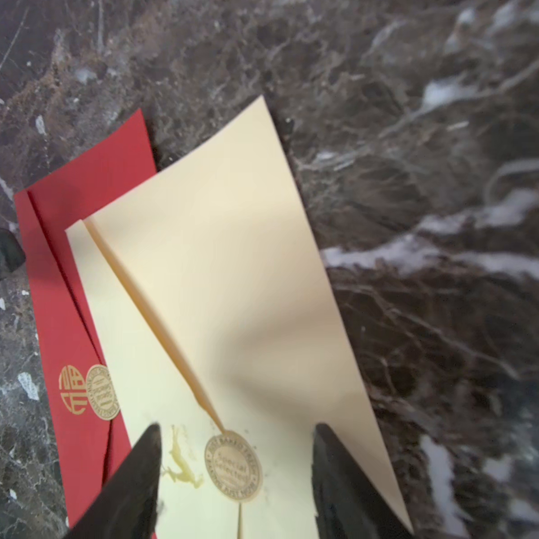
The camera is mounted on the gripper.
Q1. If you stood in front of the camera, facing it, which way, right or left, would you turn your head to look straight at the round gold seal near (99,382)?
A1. Right.

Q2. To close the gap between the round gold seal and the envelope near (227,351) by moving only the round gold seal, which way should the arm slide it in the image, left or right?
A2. Right.

